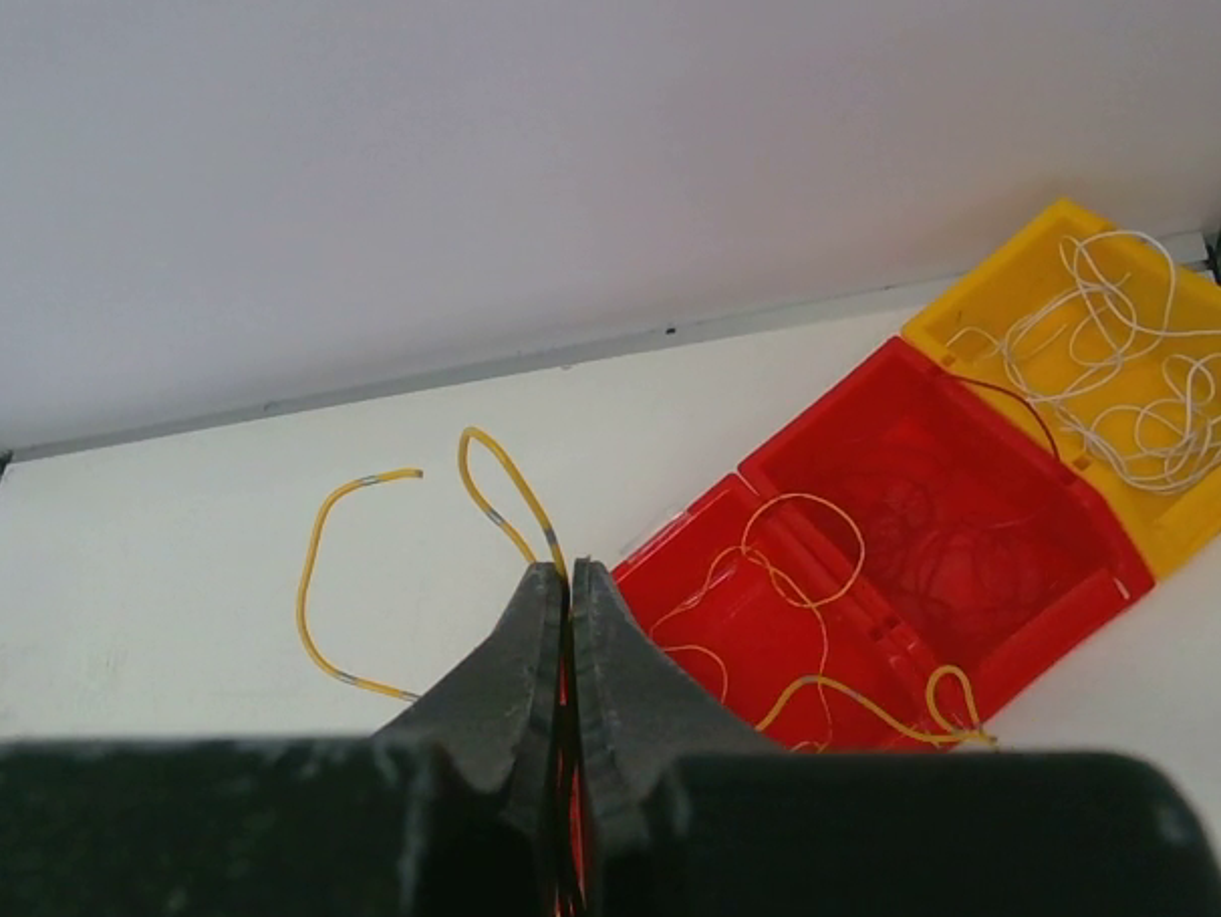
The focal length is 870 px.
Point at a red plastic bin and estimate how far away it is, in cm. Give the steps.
Position in the image: (1006, 569)
Edges: (831, 389), (1071, 650)
Span in pixels = √((1071 - 831)² + (650 - 389)²) = 355 px
Real span ≈ 18.3 cm
Distance from the camera = focal length · real span / span in pixels = 870 · 18.3 / 355 = 44.8 cm
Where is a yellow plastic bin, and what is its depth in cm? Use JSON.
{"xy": [1177, 494], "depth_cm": 46.8}
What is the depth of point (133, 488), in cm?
86.3
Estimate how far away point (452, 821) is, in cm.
3.8
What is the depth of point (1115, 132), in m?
0.479
